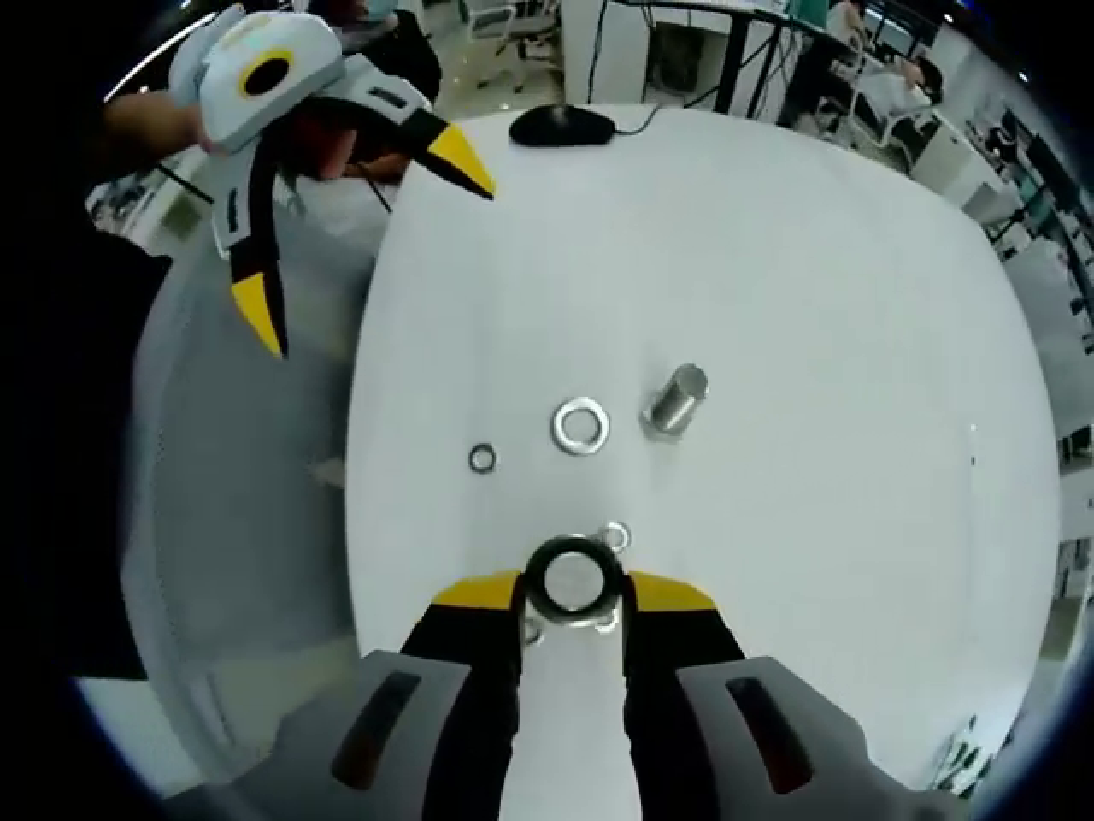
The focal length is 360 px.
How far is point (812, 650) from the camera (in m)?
0.169
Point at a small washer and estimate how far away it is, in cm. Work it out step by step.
Pixel: (583, 402)
Opposite edges: (581, 397), (581, 455)
Size in the image = 455 - 397 = 58 px
Real size: about 3.6 cm
Distance from the camera = focal length * real size / size in the image = 360 * 3.6 / 58 = 22.3 cm
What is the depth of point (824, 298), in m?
0.236
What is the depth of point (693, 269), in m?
0.248
